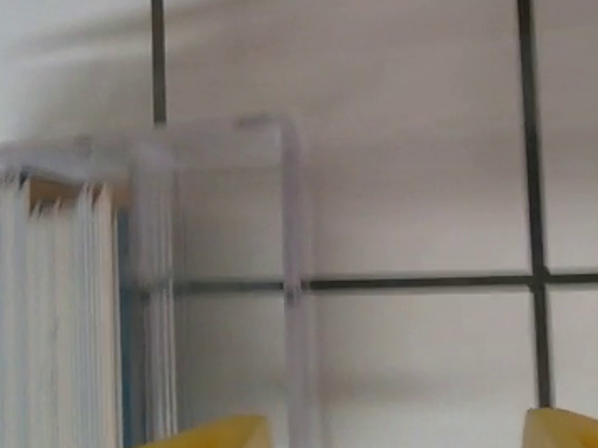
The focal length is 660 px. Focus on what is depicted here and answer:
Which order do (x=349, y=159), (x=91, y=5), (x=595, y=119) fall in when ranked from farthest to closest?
(x=91, y=5) > (x=349, y=159) > (x=595, y=119)

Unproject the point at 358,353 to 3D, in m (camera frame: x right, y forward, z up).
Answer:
(0.015, 0.168, -0.033)

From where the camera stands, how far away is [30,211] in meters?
0.17

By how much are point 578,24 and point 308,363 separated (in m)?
0.11

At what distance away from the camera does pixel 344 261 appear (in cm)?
16.9

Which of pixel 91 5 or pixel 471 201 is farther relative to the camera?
pixel 91 5

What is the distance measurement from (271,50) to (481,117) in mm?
59

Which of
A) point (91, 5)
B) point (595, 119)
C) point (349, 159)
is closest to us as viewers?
point (595, 119)

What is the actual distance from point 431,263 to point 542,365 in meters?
0.04

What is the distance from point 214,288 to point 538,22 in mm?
108

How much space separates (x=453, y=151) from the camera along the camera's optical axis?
0.522ft

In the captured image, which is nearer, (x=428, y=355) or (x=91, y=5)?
(x=428, y=355)

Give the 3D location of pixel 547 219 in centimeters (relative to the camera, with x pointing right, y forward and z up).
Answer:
(5.9, 15.1, 0.1)

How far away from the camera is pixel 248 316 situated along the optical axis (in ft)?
0.59

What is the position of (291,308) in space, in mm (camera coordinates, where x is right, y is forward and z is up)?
(-2, 174, -22)

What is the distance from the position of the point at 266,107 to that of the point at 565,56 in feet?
0.25

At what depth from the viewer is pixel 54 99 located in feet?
0.66

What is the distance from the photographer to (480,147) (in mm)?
157

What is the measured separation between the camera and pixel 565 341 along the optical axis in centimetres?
15.0

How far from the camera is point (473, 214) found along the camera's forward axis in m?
0.16

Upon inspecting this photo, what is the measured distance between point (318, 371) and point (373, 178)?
2.05 inches

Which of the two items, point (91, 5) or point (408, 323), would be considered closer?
point (408, 323)

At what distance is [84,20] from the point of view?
0.643 ft
